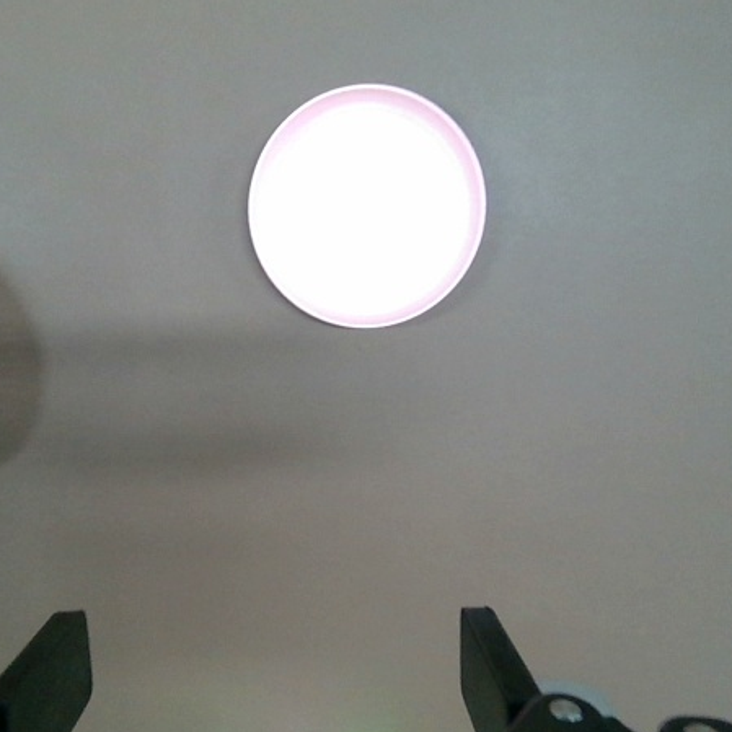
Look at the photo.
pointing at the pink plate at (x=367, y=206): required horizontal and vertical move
Right by 58 millimeters / up by 172 millimeters

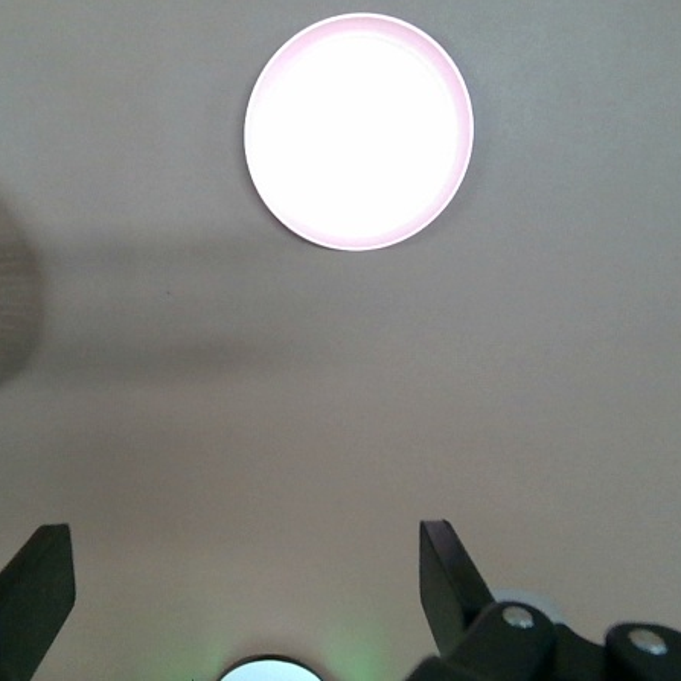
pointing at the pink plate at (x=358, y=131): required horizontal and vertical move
Right by 79 millimeters / up by 181 millimeters

